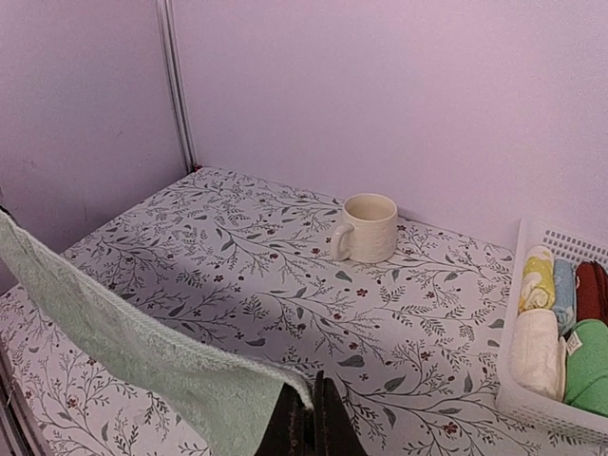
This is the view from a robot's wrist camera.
please estimate depth for the spot at pixel (x=567, y=255)
Measure in centimeters.
42 centimetres.
please estimate depth for the spot at pixel (x=282, y=398)
Measure in centimeters.
8 centimetres.
please estimate depth for the spot at pixel (x=491, y=223)
Measure in centimeters.
54 centimetres.
please estimate depth for the spot at pixel (x=196, y=247)
Measure in centimeters.
60 centimetres.
please estimate depth for the spot at pixel (x=129, y=113)
Measure in centimeters.
73 centimetres.
